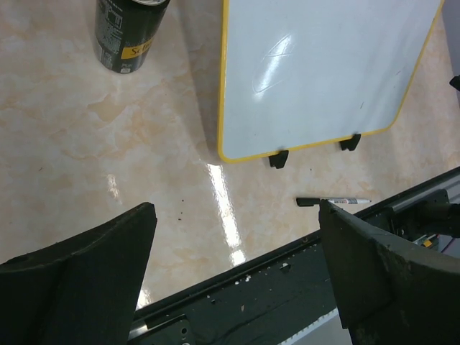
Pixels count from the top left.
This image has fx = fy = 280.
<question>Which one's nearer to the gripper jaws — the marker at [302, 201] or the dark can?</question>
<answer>dark can</answer>
